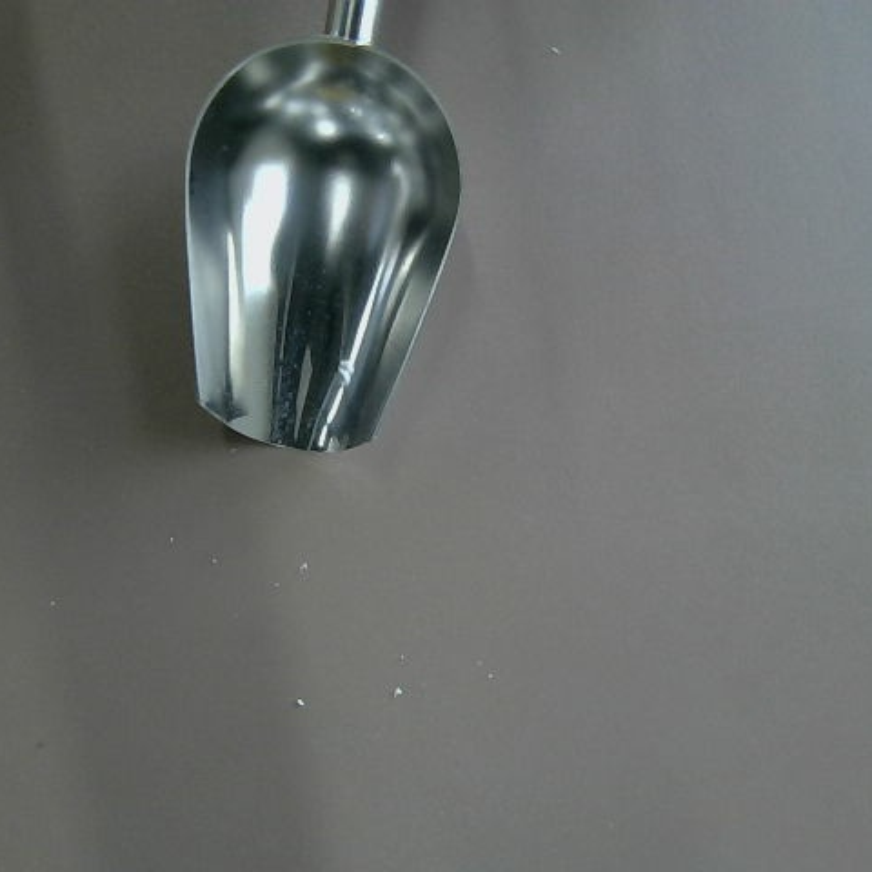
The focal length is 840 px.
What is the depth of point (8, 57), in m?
0.33
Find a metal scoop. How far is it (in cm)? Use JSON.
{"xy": [324, 164], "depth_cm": 30.4}
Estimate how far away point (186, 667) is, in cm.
33.7
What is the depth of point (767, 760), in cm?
34.1
